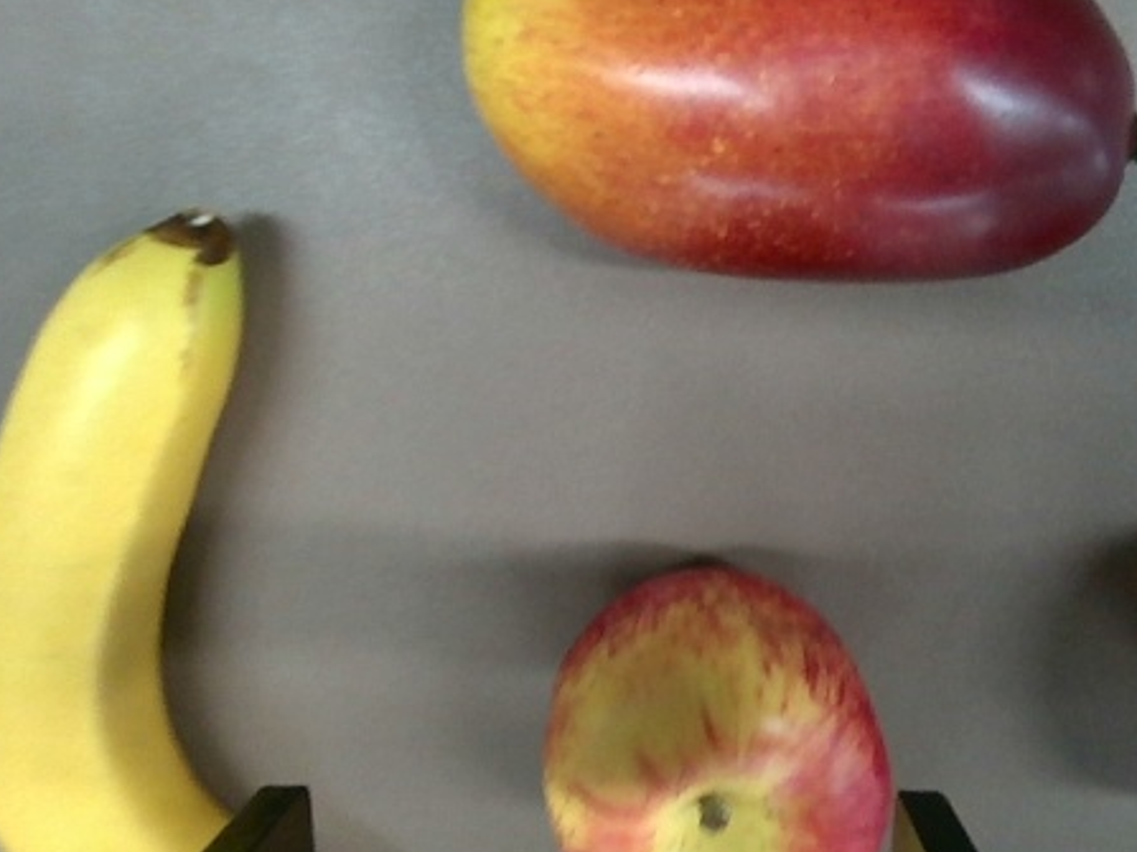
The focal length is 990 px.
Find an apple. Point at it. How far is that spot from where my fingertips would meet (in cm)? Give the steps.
Where the fingertips would meet: pixel (602, 844), depth: about 16.4 cm
Apple: pixel (716, 759), depth: about 18.1 cm
Forward = object depth - fingertip depth = 18.1 - 16.4 = 1.7 cm
Right of the fingertips: about 2.0 cm
Down from the fingertips: about -0.9 cm
Distance = sqrt(forward^2 + right^2 + down^2) = sqrt(1.7^2 + 2.0^2 + (-0.9)^2) = 2.8 cm
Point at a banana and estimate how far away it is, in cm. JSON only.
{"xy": [87, 797], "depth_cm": 22.2}
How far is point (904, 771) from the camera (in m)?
0.255
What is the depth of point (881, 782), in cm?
19.4
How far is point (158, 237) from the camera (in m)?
0.195
